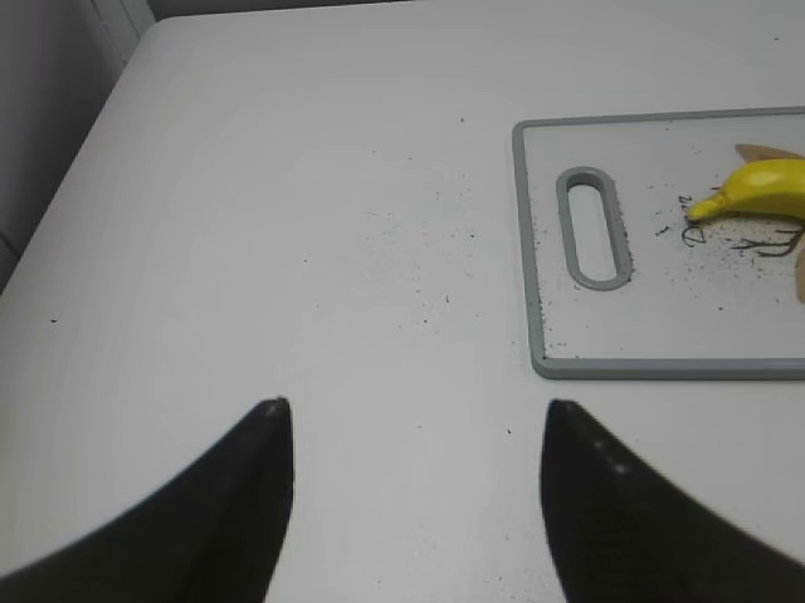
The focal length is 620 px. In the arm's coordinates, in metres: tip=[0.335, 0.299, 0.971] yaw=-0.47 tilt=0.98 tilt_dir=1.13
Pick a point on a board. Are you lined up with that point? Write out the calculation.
Board: at (654, 315)
Spot straight below the gripper: below the picture
Gap right in the picture ≈ 0.137 m
Gap up in the picture ≈ 0.159 m
Picture right, in the arm's axes = (cos(yaw), sin(yaw)) = (cos(-0.47), sin(-0.47)) = (0.892, -0.453)
Picture up, in the arm's axes = (-sin(yaw), cos(yaw)) = (0.453, 0.892)
Move = gap right * picture right + gap up * picture up = 0.137 * (0.892, -0.453) + 0.159 * (0.453, 0.892) = (0.194, 0.080) m
Target = tip + move = (0.335, 0.299) + (0.194, 0.080) = (0.529, 0.379) m
Length of the move = sqrt(0.194^2 + 0.080^2) = 0.210 m
Lined up (within 0.02 m)? 0.210 >= 0.02, so no
